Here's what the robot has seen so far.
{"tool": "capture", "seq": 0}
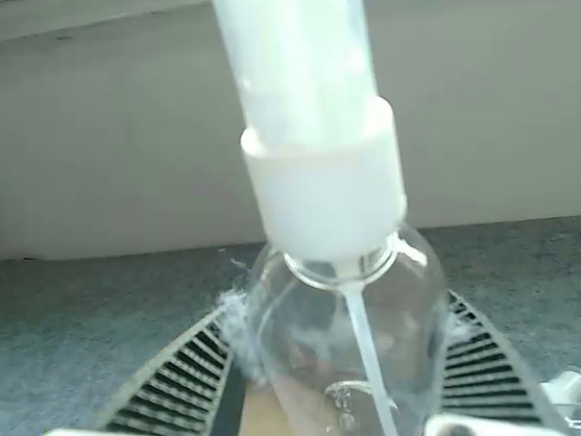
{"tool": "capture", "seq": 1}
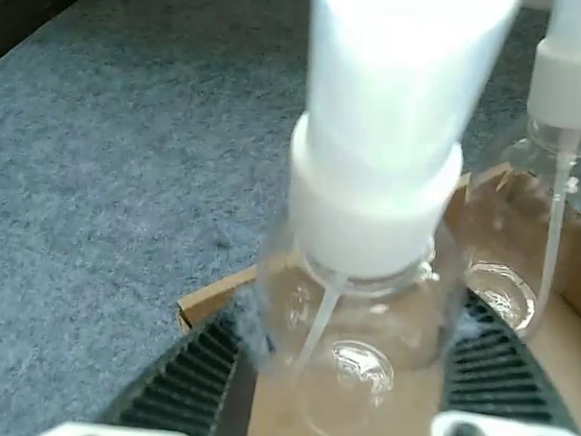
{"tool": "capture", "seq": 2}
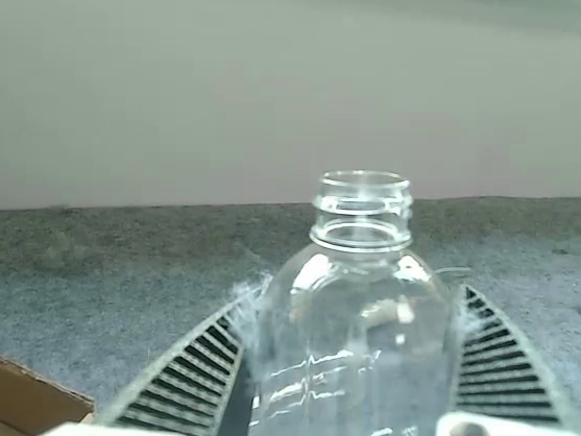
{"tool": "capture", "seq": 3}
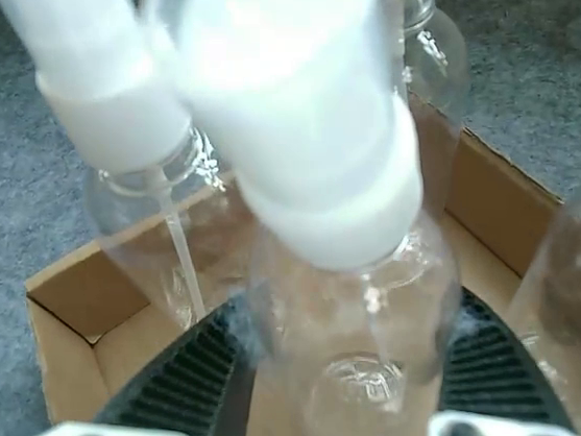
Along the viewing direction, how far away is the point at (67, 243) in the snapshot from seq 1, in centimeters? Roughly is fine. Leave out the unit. 26
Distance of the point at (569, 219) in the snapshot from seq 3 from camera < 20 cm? yes
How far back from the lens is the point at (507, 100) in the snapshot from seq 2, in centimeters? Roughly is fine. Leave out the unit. 53
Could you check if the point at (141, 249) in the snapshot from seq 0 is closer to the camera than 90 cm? yes
